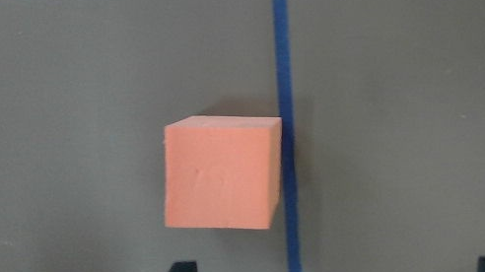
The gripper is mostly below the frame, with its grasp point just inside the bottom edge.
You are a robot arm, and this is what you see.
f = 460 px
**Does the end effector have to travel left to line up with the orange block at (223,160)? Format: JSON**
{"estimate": true}

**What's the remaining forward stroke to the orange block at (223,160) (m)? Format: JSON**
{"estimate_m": 0.102}

